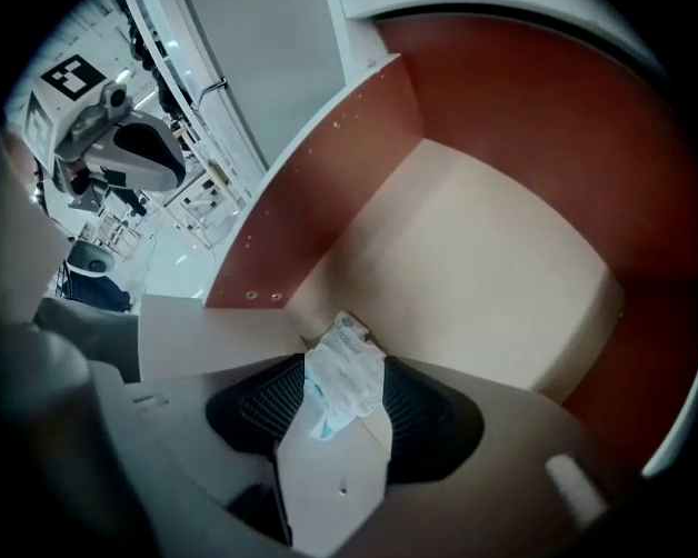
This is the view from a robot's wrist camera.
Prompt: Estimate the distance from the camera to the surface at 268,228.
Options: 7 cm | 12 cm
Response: 12 cm

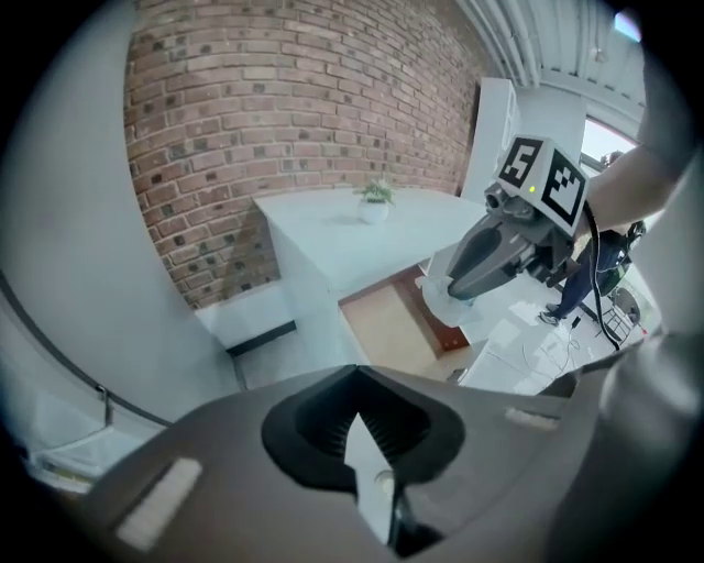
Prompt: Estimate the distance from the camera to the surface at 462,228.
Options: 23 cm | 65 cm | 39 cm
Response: 39 cm

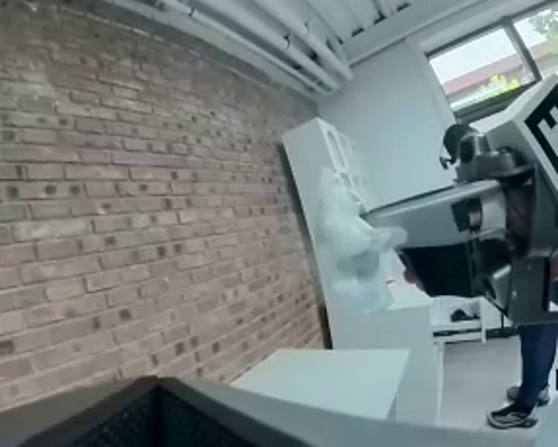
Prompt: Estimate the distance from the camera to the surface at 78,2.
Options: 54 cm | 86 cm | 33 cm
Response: 86 cm

